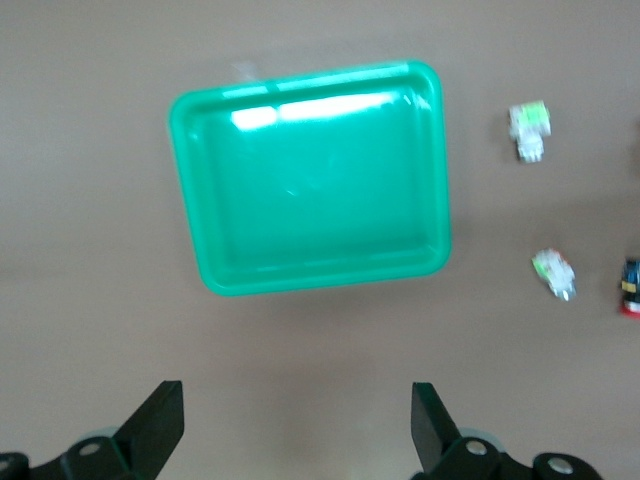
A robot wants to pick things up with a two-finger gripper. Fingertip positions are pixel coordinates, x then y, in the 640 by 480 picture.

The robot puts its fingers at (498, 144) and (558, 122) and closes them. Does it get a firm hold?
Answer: Yes

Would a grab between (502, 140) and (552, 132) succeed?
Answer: Yes

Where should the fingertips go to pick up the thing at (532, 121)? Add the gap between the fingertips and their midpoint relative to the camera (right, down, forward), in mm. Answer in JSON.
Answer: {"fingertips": [[502, 139], [552, 128]], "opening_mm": 62, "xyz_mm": [256, -138, 482]}

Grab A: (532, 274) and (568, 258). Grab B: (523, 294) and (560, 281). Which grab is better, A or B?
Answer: A

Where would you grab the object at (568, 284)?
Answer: [[537, 286], [574, 265]]

